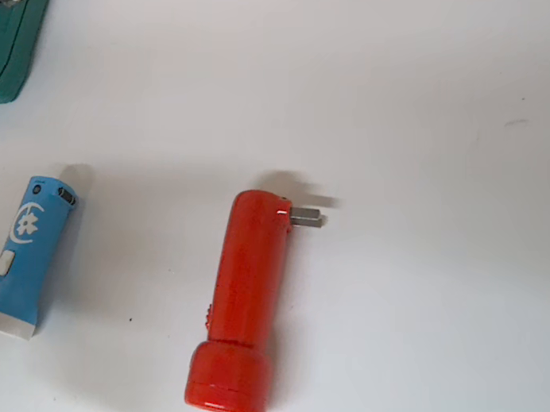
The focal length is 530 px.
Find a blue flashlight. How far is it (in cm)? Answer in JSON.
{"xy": [29, 252], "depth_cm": 39.6}
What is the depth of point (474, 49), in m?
0.309
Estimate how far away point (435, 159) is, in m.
0.300
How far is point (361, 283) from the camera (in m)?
0.298
